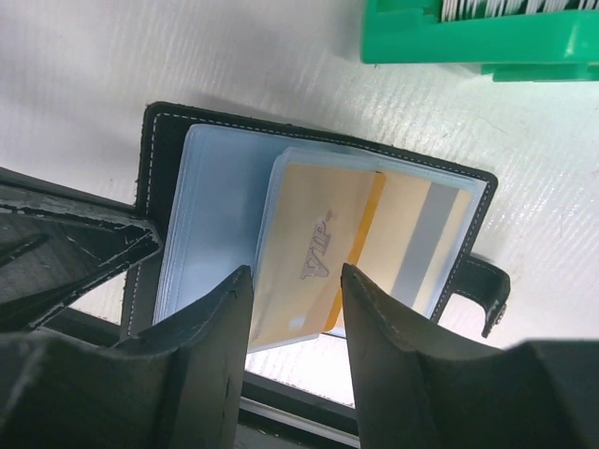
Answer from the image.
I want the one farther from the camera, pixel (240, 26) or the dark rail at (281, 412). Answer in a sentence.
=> Of the pair pixel (240, 26) and the dark rail at (281, 412), the one farther out is the dark rail at (281, 412).
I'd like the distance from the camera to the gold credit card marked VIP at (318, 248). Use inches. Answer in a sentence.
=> The gold credit card marked VIP at (318, 248) appears at a camera distance of 6.4 in.
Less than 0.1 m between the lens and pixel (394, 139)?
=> no
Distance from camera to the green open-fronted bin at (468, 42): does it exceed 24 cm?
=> no
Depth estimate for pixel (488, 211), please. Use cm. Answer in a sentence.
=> The distance between the lens and pixel (488, 211) is 17.7 cm.
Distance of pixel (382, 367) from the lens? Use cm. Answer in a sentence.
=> In camera coordinates, pixel (382, 367) has a depth of 7.9 cm.
